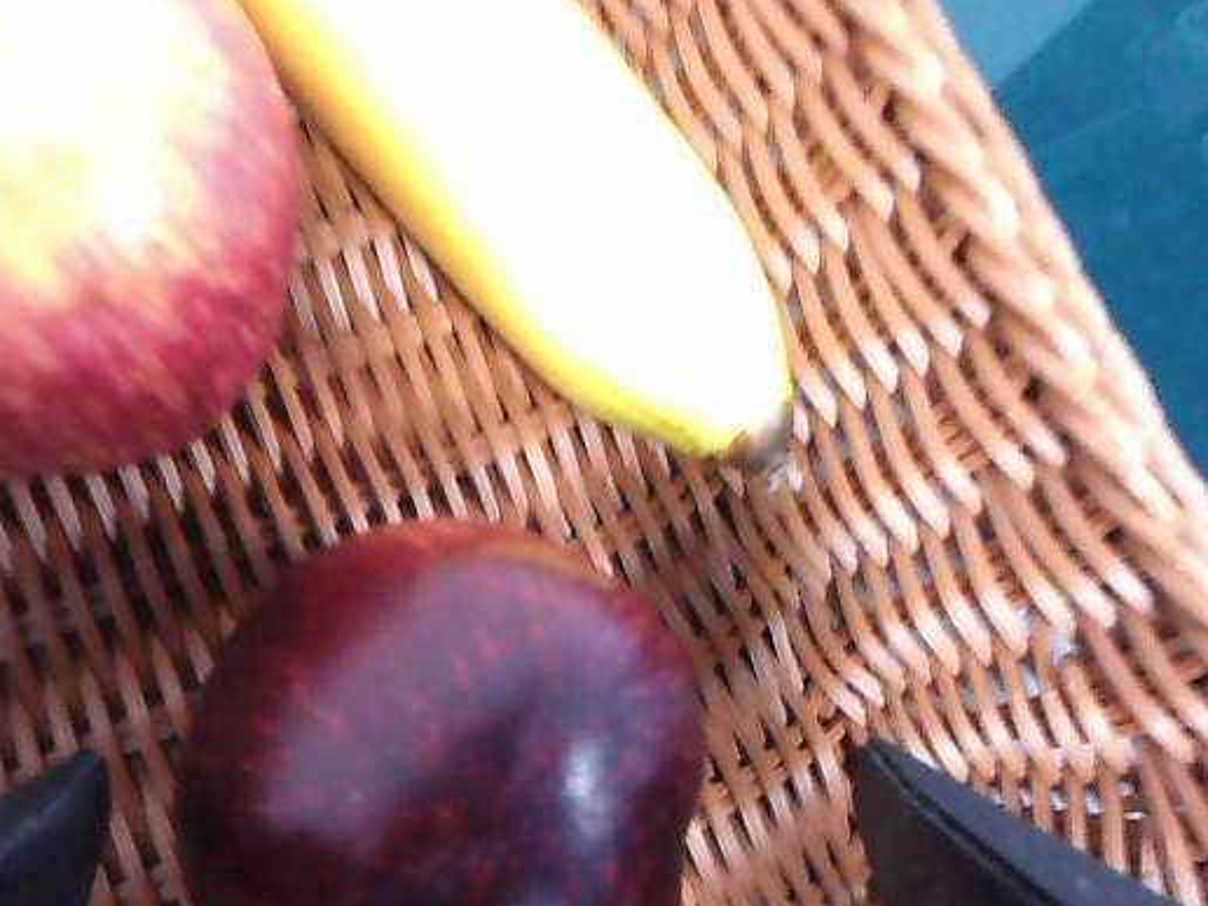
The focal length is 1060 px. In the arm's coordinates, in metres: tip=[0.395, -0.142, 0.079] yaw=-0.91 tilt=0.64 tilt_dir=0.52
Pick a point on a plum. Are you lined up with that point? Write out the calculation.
Plum: at (438, 790)
Where the gripper would land, going straight down: (494, 774)
Error right in the picture ≈ -0.008 m
Error up in the picture ≈ -0.002 m
Picture right, in the arm's axes = (cos(yaw), sin(yaw)) = (cos(-0.91), sin(-0.91)) = (0.614, -0.790)
Picture up, in the arm's axes = (-sin(yaw), cos(yaw)) = (0.790, 0.614)
Move = error right × picture right + error up × picture up = -0.008 × (0.614, -0.790) + (-0.002) × (0.790, 0.614) = (-0.006, 0.005) m
Goal = tip + move = (0.395, -0.142) + (-0.006, 0.005) = (0.389, -0.137) m
Length of the move = √((-0.006)² + 0.005²) = 0.008 m
Lined up (within 0.02 m)? 0.008 < 0.02, so yes
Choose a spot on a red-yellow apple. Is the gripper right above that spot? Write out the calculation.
Red-yellow apple: at (1, 200)
Where the gripper would land, going straight down: (494, 774)
Error right in the picture ≈ -0.051 m
Error up in the picture ≈ 0.053 m
Picture right, in the arm's axes = (cos(yaw), sin(yaw)) = (cos(-0.91), sin(-0.91)) = (0.614, -0.790)
Picture up, in the arm's axes = (-sin(yaw), cos(yaw)) = (0.790, 0.614)
Move = error right × picture right + error up × picture up = -0.051 × (0.614, -0.790) + 0.053 × (0.790, 0.614) = (0.011, 0.073) m
Goal = tip + move = (0.395, -0.142) + (0.011, 0.073) = (0.406, -0.069) m
Length of the move = √(0.011² + 0.073²) = 0.074 m
Lined up (within 0.02 m)? 0.074 ≥ 0.02, so no
